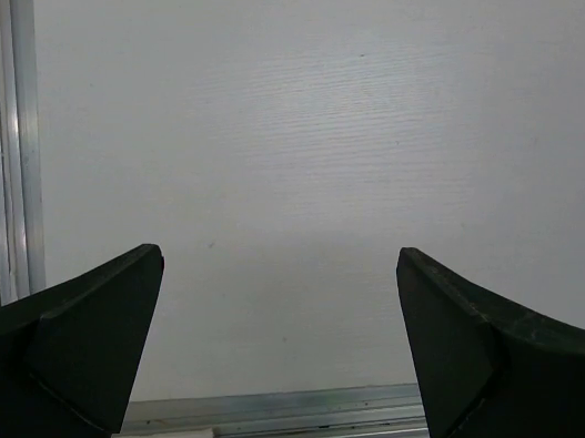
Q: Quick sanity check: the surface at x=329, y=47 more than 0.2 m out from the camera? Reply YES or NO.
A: YES
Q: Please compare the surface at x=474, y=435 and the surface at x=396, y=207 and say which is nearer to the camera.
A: Of the surface at x=474, y=435 and the surface at x=396, y=207, nearest the camera position is the surface at x=474, y=435.
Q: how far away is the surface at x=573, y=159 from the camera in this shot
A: In this image, the depth of the surface at x=573, y=159 is roughly 0.380 m.
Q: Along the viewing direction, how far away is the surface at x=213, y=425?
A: The camera sees the surface at x=213, y=425 at a depth of 0.385 m.
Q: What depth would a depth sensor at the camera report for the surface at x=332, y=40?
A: The camera is separated from the surface at x=332, y=40 by 0.388 m.
